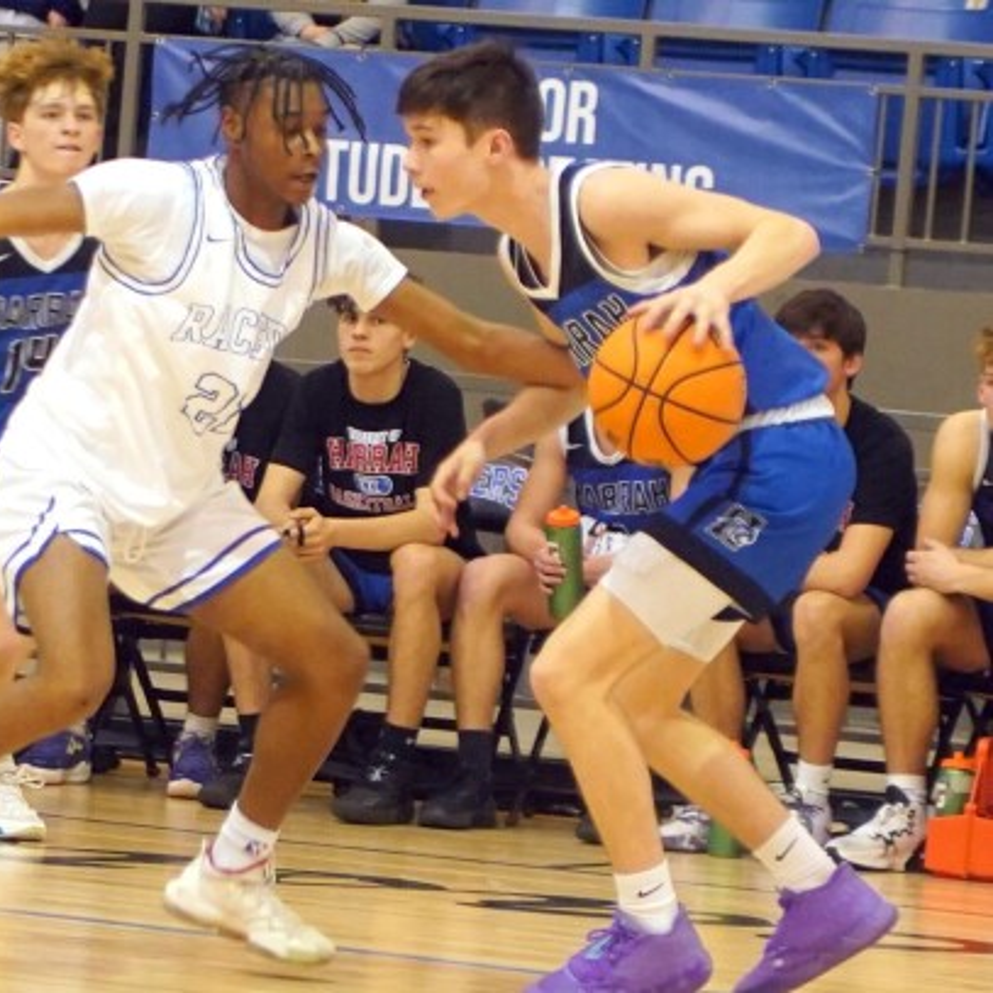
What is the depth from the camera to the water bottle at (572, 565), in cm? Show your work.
Edge pixels: (561, 505), (568, 616)
True size parallel to the image plane ≈ 30.5 cm
Size in pixels = √((568 − 561)² + (616 − 505)²) = 111 px
Focal length ≈ 4710 px
Depth = focal length × true size ÷ size in pixels = 4710 × 30.5 ÷ 111 = 1294.2 cm
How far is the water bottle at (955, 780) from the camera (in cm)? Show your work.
Edge pixels: (960, 751), (946, 815)
True size parallel to the image plane ≈ 18.1 cm
Size in pixels = √((960 − 946)² + (815 − 751)²) = 66 px
Depth = focal length × true size ÷ size in pixels = 4710 × 18.1 ÷ 66 = 1291.7 cm
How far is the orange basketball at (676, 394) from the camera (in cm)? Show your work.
Edge pixels: (586, 394), (746, 394)
True size parallel to the image plane ≈ 27.0 cm
Size in pixels = 746 − 586 = 160 px
Depth = focal length × true size ÷ size in pixels = 4710 × 27.0 ÷ 160 = 794.8 cm
